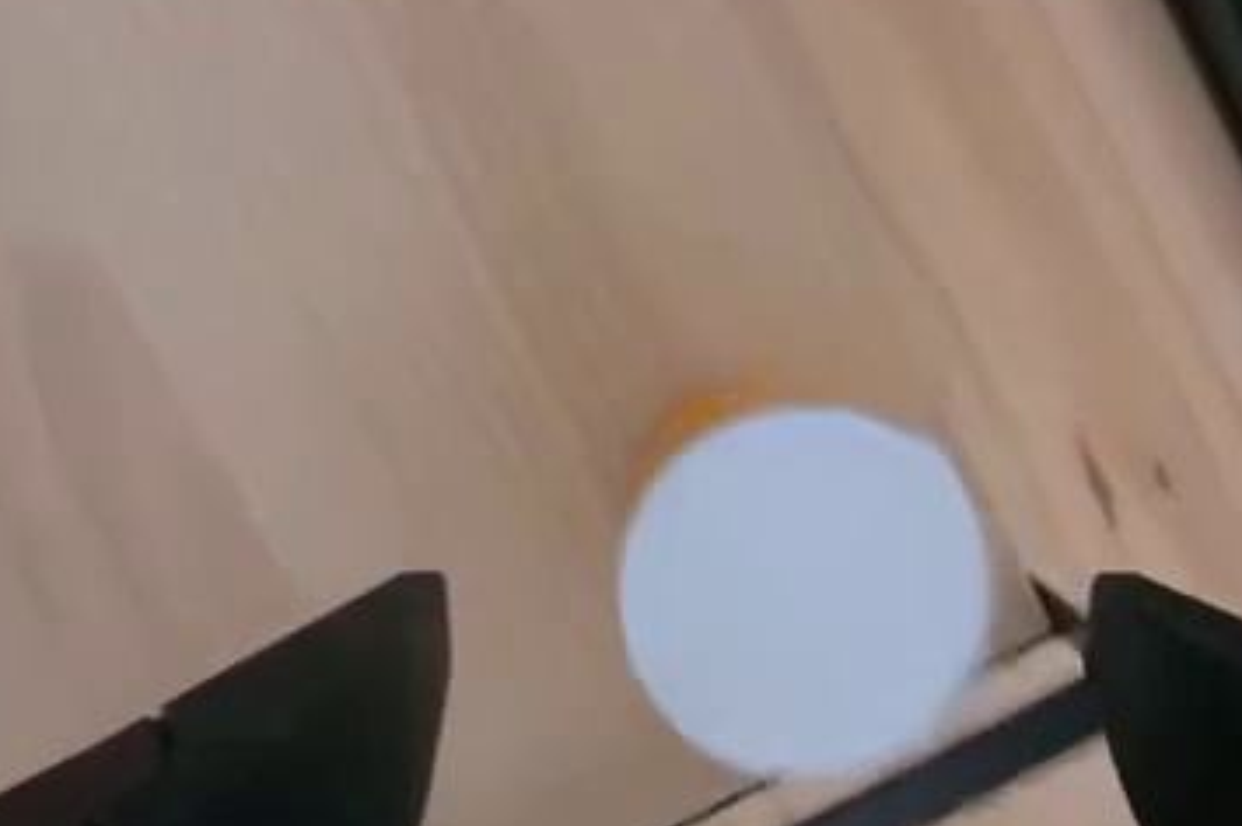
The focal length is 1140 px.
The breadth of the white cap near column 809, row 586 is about 4.5 cm.
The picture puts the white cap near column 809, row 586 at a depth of 13.9 cm.
